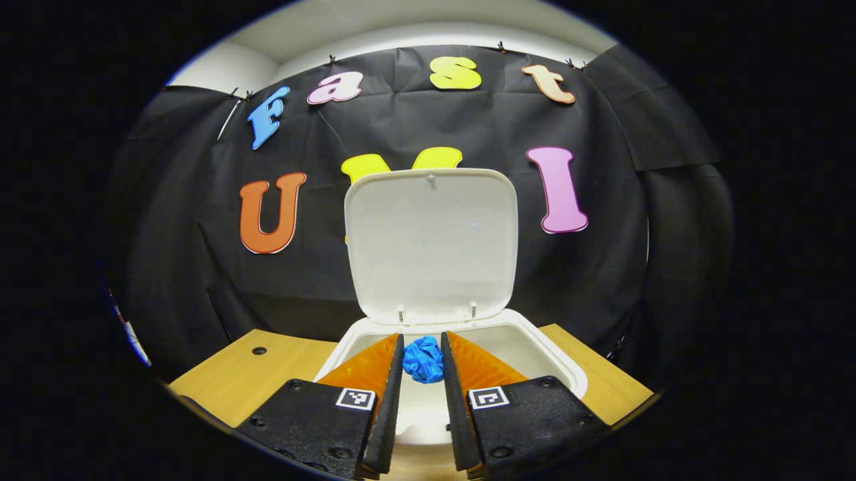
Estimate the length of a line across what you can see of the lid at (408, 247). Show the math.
Actual span ≈ 18.9 cm
Opposite edges: (348, 251), (517, 241)
Span in pixels = √((517 − 348)² + (251 − 241)²) = 169 px
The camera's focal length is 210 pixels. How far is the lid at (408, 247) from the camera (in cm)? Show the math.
Depth = focal length × actual span ÷ span in pixels = 210 × 18.9 ÷ 169 = 23.5 cm
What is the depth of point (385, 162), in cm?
56.1
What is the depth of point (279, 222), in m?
0.549
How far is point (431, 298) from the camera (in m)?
0.236
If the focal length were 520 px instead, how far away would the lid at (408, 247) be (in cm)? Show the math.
Depth = focal length × actual span ÷ span in pixels = 520 × 18.9 ÷ 169 = 58.2 cm
